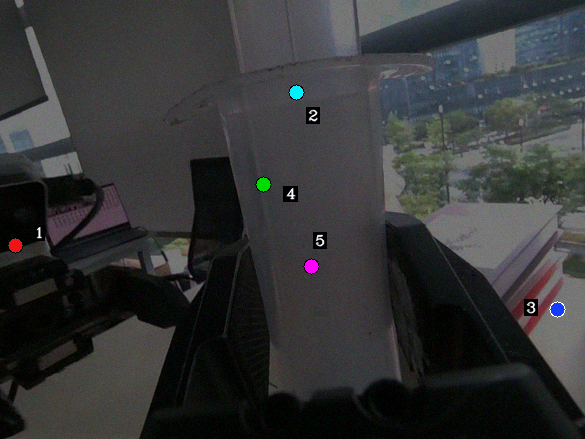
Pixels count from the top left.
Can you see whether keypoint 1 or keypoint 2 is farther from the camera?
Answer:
keypoint 1
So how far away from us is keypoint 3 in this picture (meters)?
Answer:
0.374
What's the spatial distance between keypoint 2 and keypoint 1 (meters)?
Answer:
0.168
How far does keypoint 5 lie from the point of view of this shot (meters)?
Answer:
0.081
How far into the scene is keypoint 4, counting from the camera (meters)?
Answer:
0.079
